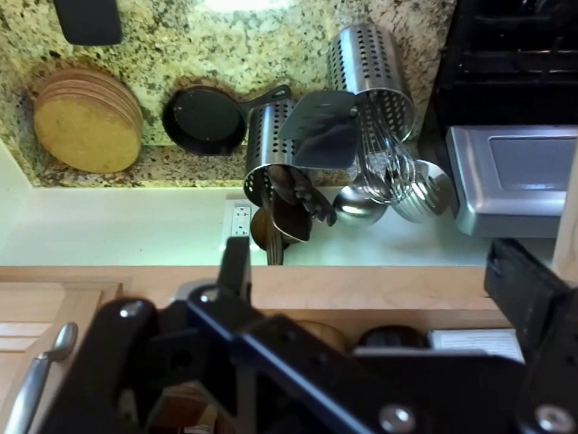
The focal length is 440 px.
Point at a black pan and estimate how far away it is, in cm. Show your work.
Location: (204, 116)
Endpoints: (226, 94), (227, 154)
Size in pixels = √((227 − 226)² + (154 − 94)²) = 60 px
Real size ≈ 12.3 cm
Depth = focal length × real size / size in pixels = 440 × 12.3 / 60 = 90.2 cm
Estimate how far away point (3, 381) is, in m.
0.313
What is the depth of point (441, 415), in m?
0.080
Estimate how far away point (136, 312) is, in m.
0.105
